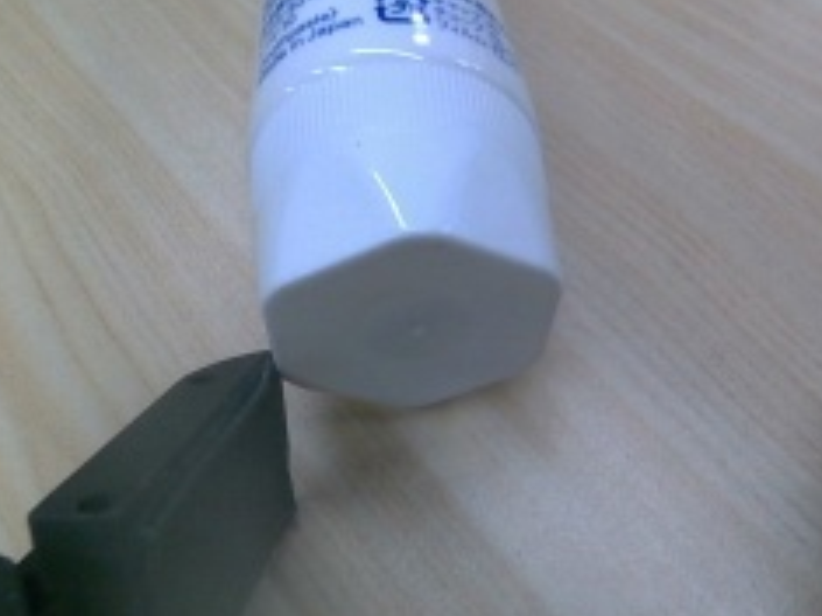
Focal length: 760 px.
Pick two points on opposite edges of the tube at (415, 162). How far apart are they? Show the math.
Actual span ≈ 3.6 cm
Edge pixels: (254, 175), (540, 153)
Span in the image = √((540 - 254)² + (175 - 153)²) = 287 px
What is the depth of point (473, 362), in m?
0.103
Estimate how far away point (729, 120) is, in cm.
13.7
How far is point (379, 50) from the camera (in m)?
0.092
